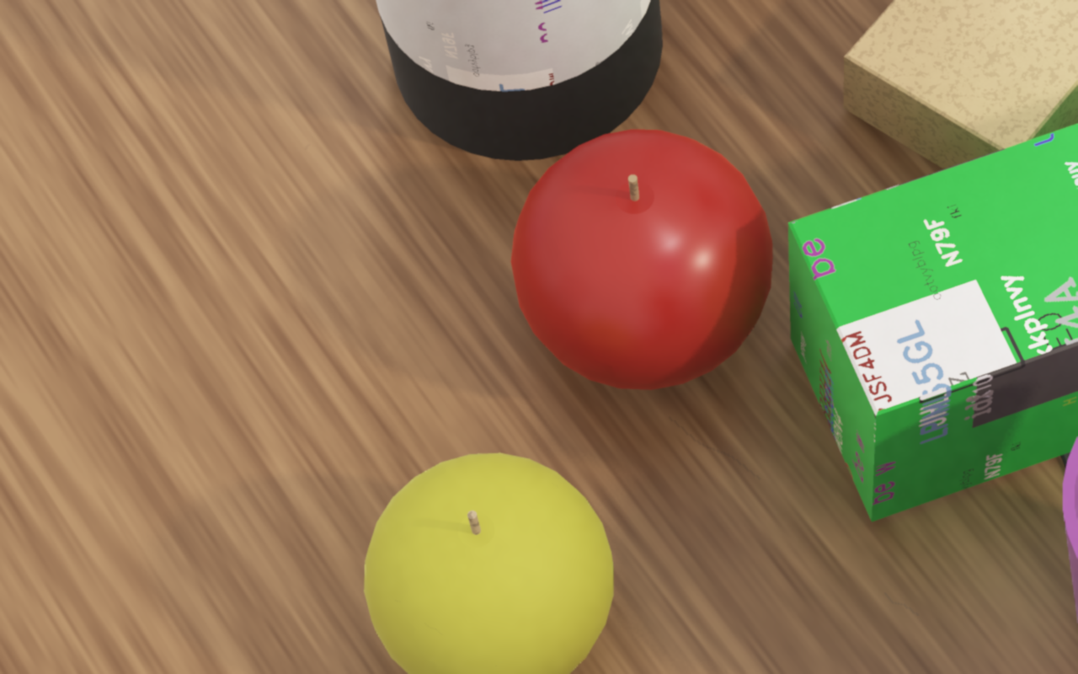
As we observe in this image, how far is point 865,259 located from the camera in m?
0.75

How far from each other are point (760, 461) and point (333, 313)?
0.464ft

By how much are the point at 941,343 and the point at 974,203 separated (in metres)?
0.04

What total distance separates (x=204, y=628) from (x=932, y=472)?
21.6cm

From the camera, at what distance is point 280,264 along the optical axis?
0.85 meters

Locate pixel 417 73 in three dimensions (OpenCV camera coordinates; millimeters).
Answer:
(-38, -81, 837)

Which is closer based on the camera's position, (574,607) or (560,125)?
(574,607)

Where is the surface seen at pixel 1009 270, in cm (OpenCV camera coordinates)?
(12.9, -1.8, 74.2)

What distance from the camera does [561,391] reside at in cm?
81.7

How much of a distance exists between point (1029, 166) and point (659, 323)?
11.2cm

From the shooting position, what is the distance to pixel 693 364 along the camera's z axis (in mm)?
778

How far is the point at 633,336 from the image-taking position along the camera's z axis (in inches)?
30.13

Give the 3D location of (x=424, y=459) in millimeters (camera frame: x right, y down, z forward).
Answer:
(-34, 37, 811)

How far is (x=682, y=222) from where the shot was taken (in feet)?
2.50

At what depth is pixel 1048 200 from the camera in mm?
751

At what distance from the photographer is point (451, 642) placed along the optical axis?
0.73m

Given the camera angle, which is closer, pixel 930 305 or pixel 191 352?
pixel 930 305

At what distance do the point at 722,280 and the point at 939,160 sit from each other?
0.11 meters

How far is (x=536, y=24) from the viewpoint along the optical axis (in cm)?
79.4

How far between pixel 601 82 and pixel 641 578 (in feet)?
0.51
